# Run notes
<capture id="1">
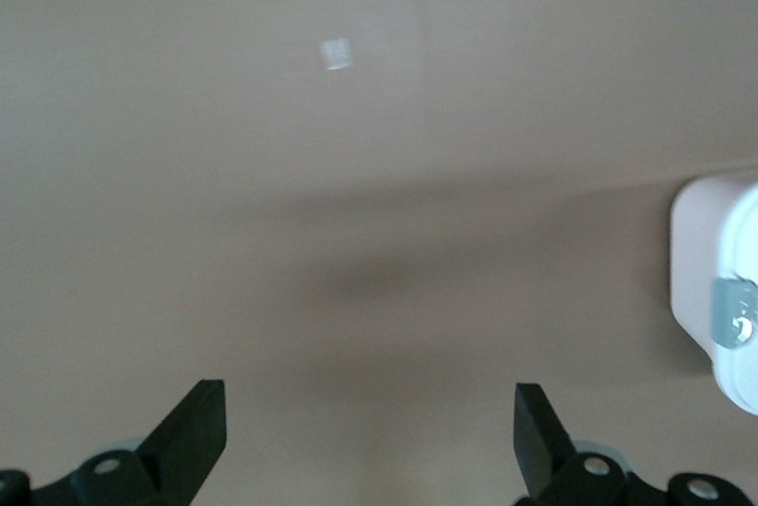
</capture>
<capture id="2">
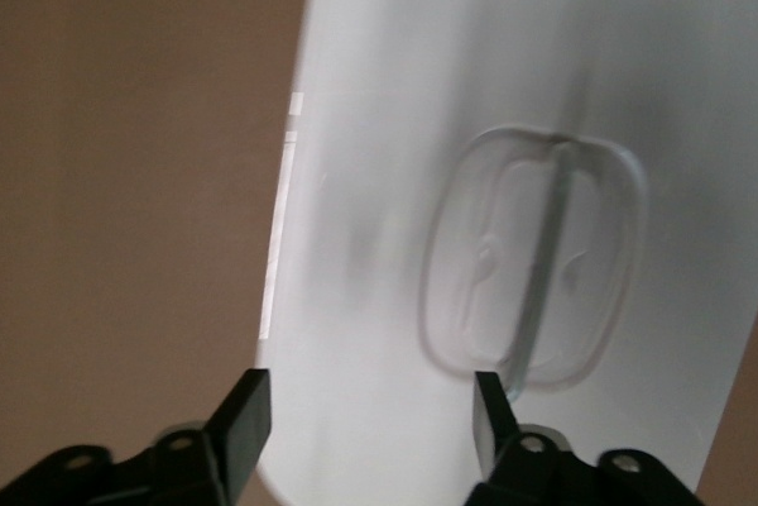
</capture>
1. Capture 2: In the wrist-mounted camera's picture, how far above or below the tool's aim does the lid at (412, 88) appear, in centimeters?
Up by 10.8cm
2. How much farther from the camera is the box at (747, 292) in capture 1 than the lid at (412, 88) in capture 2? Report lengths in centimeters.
21.8cm
